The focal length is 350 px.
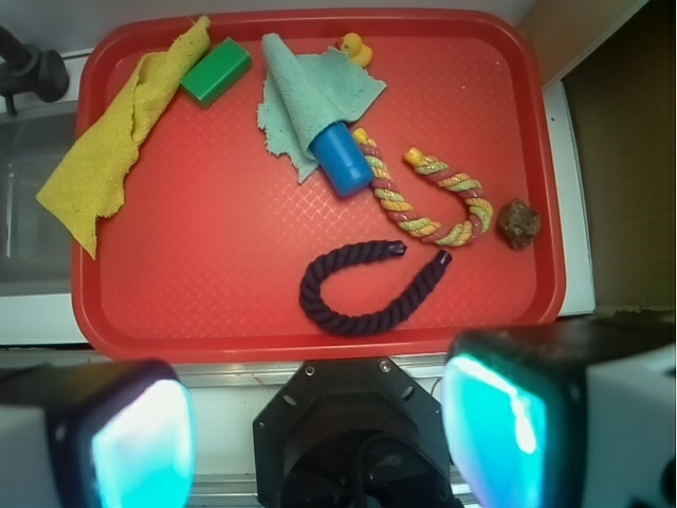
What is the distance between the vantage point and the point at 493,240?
11.68 inches

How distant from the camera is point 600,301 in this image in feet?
0.968

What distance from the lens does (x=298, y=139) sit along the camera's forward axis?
0.967 ft

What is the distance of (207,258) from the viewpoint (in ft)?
0.951

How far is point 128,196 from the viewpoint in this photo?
29.3 centimetres

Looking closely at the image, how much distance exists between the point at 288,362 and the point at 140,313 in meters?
0.130

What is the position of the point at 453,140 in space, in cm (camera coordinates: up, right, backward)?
(10.4, 11.6, -30.3)

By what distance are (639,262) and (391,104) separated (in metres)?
0.240

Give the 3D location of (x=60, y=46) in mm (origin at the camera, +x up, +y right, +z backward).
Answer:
(203, -249, -302)

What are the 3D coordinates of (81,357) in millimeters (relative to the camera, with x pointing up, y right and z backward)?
(-83, -204, -284)

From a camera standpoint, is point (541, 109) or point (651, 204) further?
point (541, 109)

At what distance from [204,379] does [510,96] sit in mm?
366

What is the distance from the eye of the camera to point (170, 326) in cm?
28.6

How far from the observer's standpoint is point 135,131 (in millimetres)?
285

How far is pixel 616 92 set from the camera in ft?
0.836

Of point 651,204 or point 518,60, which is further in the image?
point 518,60

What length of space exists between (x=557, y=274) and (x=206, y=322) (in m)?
0.297

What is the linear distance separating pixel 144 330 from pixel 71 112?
21.0 centimetres

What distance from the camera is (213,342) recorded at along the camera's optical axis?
0.281 m

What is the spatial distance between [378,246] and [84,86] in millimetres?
292
